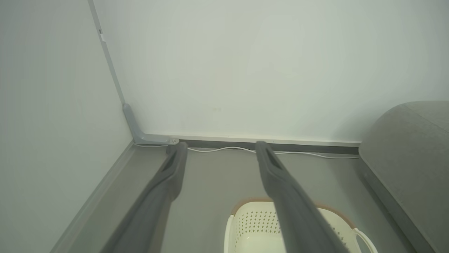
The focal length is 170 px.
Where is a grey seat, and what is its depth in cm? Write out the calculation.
Location: (404, 147)
Edge pixels: (404, 103), (404, 233)
Size in pixels = 233 - 103 = 130 px
Actual size ≈ 38.8 cm
Distance = focal length · actual size / size in pixels = 170 · 38.8 / 130 = 50.7 cm
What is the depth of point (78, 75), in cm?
47.7
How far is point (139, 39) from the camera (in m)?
0.576
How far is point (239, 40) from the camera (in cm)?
56.4
